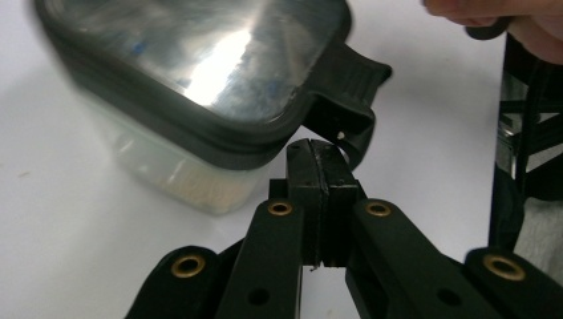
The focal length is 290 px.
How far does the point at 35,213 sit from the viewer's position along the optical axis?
0.123 meters

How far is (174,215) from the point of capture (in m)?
0.138

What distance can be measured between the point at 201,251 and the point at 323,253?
1.52 inches

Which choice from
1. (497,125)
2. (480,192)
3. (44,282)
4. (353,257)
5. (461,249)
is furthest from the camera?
(497,125)

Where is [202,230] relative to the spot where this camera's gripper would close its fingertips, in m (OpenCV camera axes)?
(-0.048, 0.032, 0.028)

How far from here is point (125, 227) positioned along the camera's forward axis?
13.1 centimetres

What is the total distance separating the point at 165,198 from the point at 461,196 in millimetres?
185

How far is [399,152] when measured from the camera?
0.192 meters

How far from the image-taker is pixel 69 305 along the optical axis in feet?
0.376

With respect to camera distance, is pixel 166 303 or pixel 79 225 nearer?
pixel 166 303

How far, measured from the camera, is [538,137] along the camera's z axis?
1.158 m

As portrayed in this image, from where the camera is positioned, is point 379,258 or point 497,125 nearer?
point 379,258

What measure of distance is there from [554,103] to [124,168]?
1.462 m

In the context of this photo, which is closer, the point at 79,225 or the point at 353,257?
the point at 353,257

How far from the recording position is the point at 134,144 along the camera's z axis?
0.480 ft

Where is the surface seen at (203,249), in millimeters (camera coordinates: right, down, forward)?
(-17, 20, 63)

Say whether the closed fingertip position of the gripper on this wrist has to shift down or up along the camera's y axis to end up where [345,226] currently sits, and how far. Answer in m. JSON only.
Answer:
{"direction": "down", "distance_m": 0.017}

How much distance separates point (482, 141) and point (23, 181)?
0.284 m

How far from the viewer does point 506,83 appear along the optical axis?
4.102 ft

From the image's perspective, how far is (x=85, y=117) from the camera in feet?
0.474

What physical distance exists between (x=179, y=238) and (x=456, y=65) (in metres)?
0.253

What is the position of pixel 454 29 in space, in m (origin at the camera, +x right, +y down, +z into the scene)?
(0.159, -0.119, 0.262)

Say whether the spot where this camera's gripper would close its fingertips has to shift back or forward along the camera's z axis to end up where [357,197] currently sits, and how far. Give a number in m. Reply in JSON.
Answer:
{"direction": "back", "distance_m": 0.030}

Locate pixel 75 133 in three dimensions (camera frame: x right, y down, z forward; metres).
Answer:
(-0.101, -0.013, 0.140)

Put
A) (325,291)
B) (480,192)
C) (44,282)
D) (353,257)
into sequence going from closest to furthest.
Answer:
1. (353,257)
2. (44,282)
3. (325,291)
4. (480,192)

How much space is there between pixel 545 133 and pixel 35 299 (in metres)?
1.538

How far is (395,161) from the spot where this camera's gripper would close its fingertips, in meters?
0.100
